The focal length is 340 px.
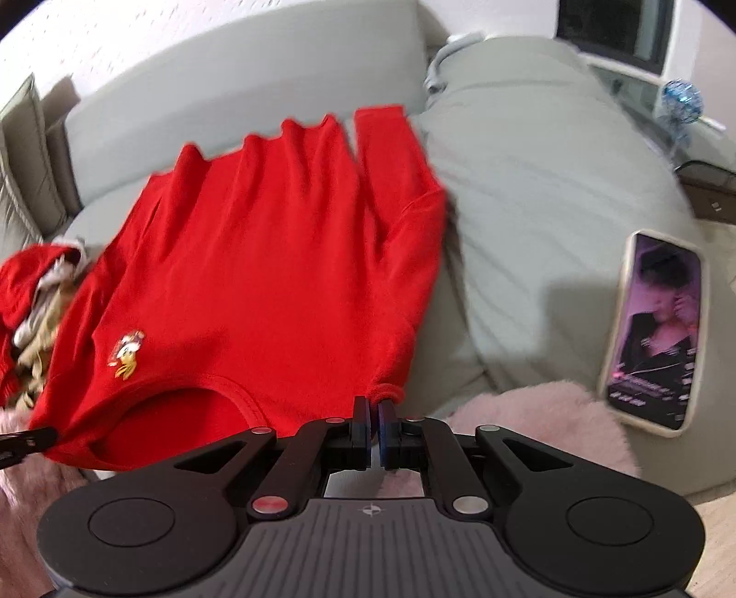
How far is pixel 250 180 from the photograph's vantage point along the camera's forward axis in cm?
44.3

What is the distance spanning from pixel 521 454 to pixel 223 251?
37.0cm

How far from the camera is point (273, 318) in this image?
10.99 inches

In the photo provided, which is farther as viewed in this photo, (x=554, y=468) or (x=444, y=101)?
(x=444, y=101)

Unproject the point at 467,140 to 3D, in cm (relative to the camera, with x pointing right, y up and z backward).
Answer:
(12.2, 22.6, -38.2)

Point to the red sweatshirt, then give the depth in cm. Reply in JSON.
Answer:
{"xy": [275, 257], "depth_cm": 33.4}

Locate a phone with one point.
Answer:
(652, 331)

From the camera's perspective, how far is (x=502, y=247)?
286 mm

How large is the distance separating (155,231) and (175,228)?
0.04 metres

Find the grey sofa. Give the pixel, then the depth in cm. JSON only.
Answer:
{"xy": [528, 152], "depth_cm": 31.6}

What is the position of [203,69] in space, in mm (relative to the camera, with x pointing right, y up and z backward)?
(-320, 474, -465)

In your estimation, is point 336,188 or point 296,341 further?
point 336,188

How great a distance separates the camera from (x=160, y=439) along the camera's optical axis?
220 mm

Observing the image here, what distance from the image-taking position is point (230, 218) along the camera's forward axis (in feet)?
1.31

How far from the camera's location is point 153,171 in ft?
1.90

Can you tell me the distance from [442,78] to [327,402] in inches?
21.94

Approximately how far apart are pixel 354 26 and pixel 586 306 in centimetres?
57.9

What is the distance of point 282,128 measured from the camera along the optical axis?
19.88 inches

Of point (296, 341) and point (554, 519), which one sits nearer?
point (554, 519)

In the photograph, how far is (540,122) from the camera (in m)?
0.33
